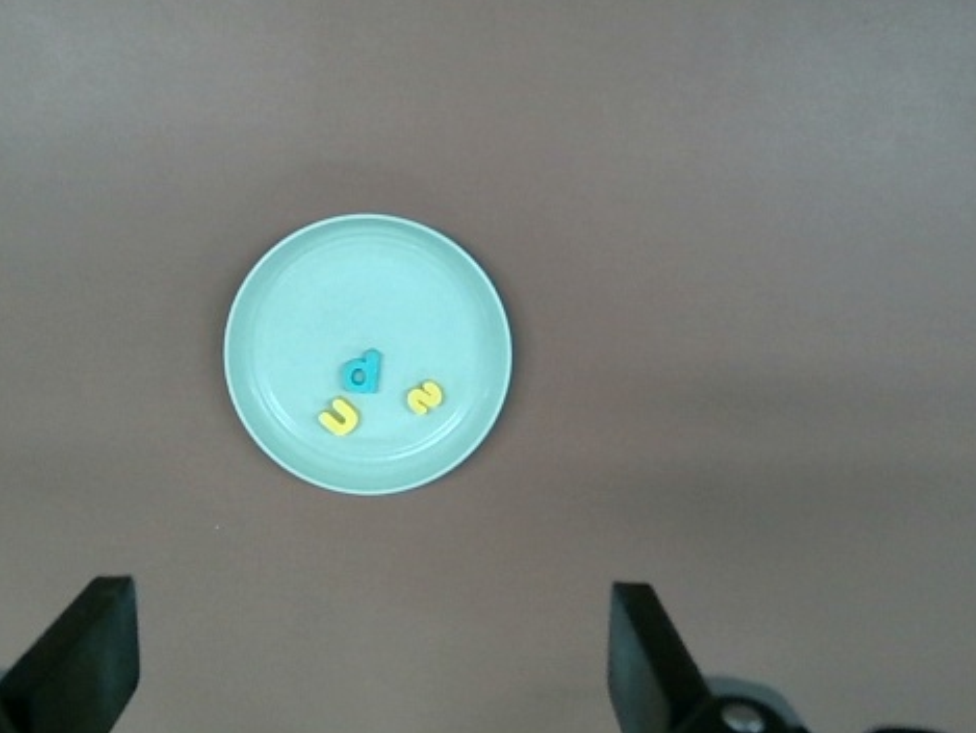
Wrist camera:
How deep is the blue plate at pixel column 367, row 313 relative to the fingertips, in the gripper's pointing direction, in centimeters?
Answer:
It's 41.0 cm.
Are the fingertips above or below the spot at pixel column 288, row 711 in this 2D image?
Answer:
The fingertips appear above the spot at pixel column 288, row 711 in the 2D image.
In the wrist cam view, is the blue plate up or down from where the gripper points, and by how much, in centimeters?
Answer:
Nudge it 0.8 cm up.
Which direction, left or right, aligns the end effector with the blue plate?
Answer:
Left, as far as I can tell.
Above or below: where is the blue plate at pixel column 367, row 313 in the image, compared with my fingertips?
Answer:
In the image, the blue plate at pixel column 367, row 313 is above the fingertips.
